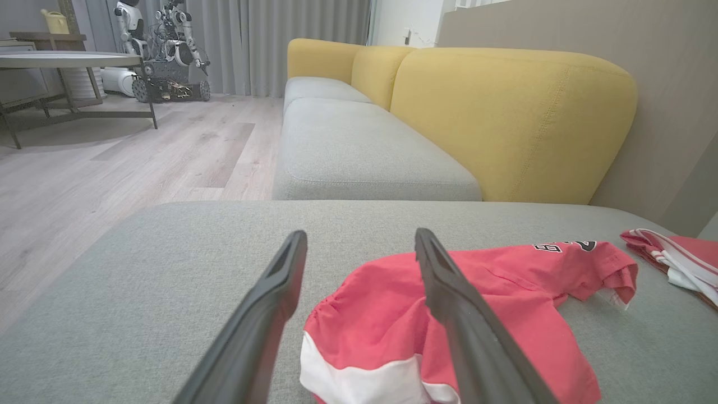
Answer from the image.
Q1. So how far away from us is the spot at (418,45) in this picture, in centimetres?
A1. approximately 198.7 cm

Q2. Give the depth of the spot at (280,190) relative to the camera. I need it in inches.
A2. approximately 26.8 in

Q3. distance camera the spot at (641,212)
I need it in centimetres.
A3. approximately 69.4 cm

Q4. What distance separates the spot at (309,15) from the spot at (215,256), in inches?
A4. approximately 147.9 in

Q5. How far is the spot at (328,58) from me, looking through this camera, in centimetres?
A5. approximately 263.6 cm

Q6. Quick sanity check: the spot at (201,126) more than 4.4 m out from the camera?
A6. nope

